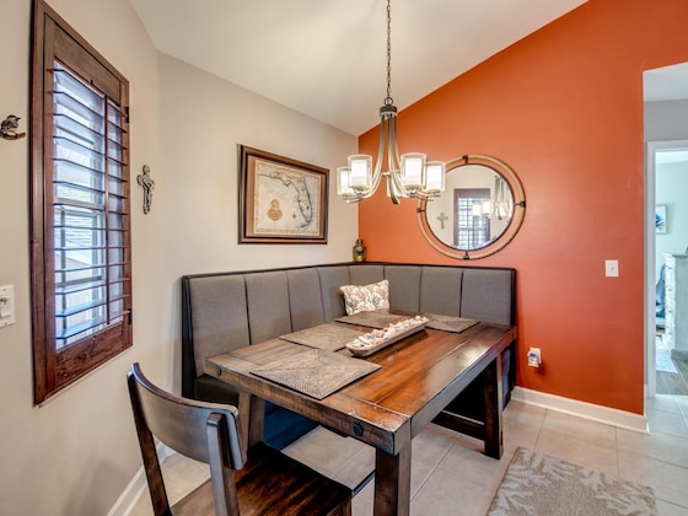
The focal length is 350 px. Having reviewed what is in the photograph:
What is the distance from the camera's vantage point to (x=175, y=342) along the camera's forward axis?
2.19 m

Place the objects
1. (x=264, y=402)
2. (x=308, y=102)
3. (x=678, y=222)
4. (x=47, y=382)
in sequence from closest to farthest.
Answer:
(x=47, y=382) → (x=264, y=402) → (x=308, y=102) → (x=678, y=222)

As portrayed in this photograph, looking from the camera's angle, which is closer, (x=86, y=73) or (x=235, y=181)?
(x=86, y=73)

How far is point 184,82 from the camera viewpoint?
2220 mm

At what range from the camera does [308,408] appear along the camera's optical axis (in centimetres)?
122

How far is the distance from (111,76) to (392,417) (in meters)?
1.85

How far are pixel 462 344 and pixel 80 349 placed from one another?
175 centimetres

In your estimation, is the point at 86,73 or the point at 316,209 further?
the point at 316,209

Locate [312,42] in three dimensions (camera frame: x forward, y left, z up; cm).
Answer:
(233, 22, 146)

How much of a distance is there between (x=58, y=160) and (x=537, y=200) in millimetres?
3024

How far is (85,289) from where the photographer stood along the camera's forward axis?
51.9 inches

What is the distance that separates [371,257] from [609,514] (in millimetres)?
2618

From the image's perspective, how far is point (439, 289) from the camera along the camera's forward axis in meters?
3.14

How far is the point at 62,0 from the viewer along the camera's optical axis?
1.21 meters

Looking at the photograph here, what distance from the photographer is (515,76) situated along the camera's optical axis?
2.89 metres

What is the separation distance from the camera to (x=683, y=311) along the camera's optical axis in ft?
12.6

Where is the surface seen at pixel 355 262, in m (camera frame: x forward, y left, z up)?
(3.77, -0.12, -0.05)

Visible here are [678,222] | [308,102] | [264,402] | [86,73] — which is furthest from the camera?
[678,222]

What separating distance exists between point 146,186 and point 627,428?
3.52 metres

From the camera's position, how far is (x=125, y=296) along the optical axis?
65.3 inches

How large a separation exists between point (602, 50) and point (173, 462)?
13.1 ft

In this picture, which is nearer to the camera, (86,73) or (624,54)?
(86,73)

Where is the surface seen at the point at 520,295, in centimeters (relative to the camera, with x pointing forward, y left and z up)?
(291, -145, -31)
